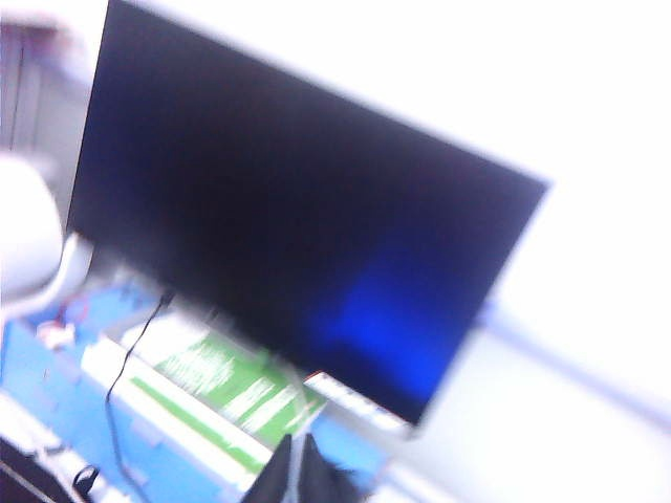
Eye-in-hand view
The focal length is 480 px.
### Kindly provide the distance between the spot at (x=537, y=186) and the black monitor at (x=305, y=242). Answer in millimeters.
about 239 mm

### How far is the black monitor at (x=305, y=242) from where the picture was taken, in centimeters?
about 52.2 cm

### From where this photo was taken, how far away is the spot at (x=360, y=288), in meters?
about 0.507 m

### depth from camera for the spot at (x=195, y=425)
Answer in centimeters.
about 54.3 cm

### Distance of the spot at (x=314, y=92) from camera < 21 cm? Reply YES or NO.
NO

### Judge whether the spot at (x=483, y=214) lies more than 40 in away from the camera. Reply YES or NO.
NO

